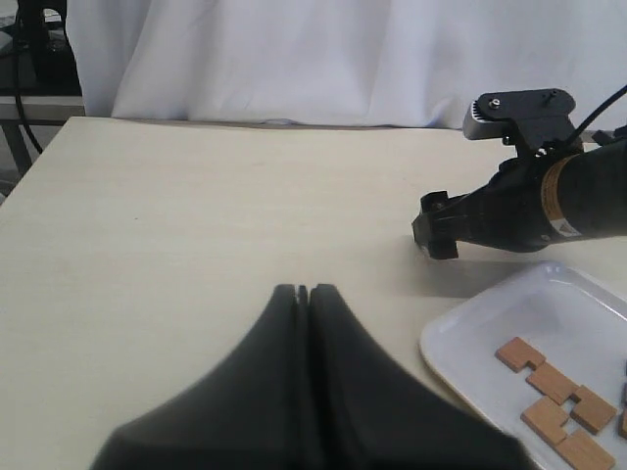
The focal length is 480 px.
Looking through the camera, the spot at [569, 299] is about 40.4 centimetres away.
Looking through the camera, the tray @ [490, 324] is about 37.1 centimetres away.
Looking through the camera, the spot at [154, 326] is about 36.0 centimetres away.
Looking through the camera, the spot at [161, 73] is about 63.0 centimetres away.
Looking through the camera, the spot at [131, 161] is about 56.9 centimetres away.
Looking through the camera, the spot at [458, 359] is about 34.0 centimetres away.
